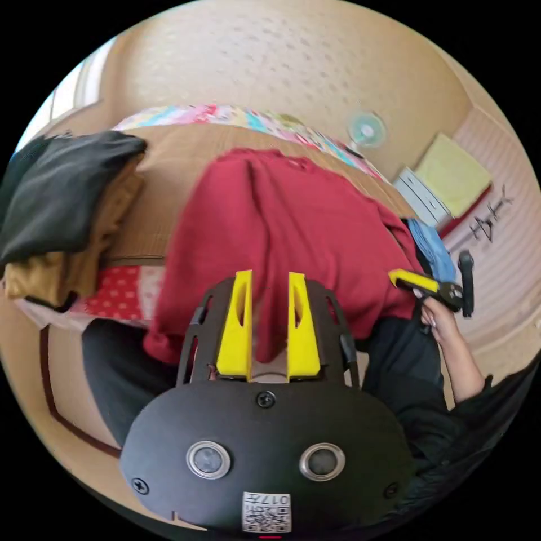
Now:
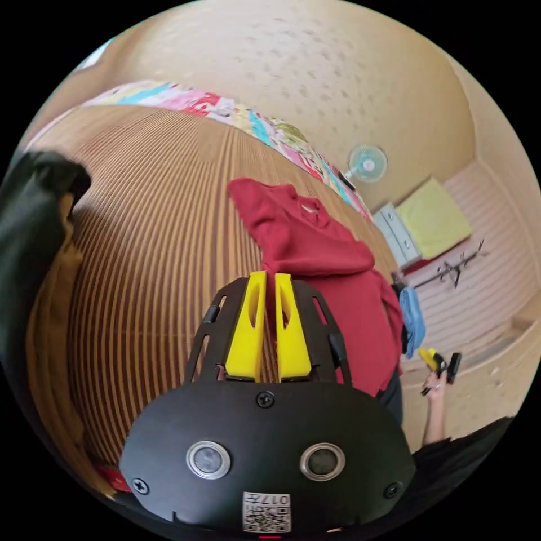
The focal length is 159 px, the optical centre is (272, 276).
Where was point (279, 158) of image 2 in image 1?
[273, 139]
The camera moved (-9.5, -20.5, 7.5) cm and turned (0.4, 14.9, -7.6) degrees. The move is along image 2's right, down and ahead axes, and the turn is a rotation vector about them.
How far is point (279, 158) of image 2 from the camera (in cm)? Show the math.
Match in image 1: (273, 139)
Lens distortion: too large to triangulate
Estimated depth ≈ 54.4 cm
